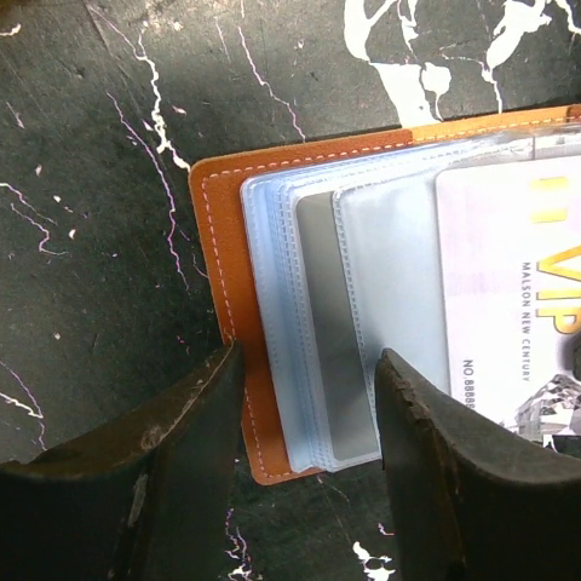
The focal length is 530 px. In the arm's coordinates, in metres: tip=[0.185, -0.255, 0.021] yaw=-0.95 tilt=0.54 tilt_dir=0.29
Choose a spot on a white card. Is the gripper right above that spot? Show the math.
White card: at (552, 224)
Spot straight below the gripper: (304, 354)
Offset right in the picture ≈ 0.062 m
Offset up in the picture ≈ 0.039 m
Picture right, in the arm's axes = (cos(yaw), sin(yaw)) = (cos(-0.95), sin(-0.95)) = (0.582, -0.813)
Picture up, in the arm's axes = (-sin(yaw), cos(yaw)) = (0.813, 0.582)
Move = offset right × picture right + offset up × picture up = 0.062 × (0.582, -0.813) + 0.039 × (0.813, 0.582) = (0.068, -0.028) m
Goal = tip + move = (0.185, -0.255) + (0.068, -0.028) = (0.253, -0.283) m
Distance to move = √(0.068² + (-0.028)²) = 0.074 m
Lined up (within 0.02 m)? 0.074 ≥ 0.02, so no
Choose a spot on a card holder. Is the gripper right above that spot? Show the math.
Card holder: at (222, 174)
Spot straight below the gripper: (304, 354)
Offset right in the picture ≈ -0.021 m
Offset up in the picture ≈ 0.052 m
Picture right, in the arm's axes = (cos(yaw), sin(yaw)) = (cos(-0.95), sin(-0.95)) = (0.582, -0.813)
Picture up, in the arm's axes = (-sin(yaw), cos(yaw)) = (0.813, 0.582)
Move = offset right × picture right + offset up × picture up = -0.021 × (0.582, -0.813) + 0.052 × (0.813, 0.582) = (0.030, 0.047) m
Goal = tip + move = (0.185, -0.255) + (0.030, 0.047) = (0.215, -0.208) m
Distance to move = √(0.030² + 0.047²) = 0.056 m
Lined up (within 0.02 m)? 0.056 ≥ 0.02, so no
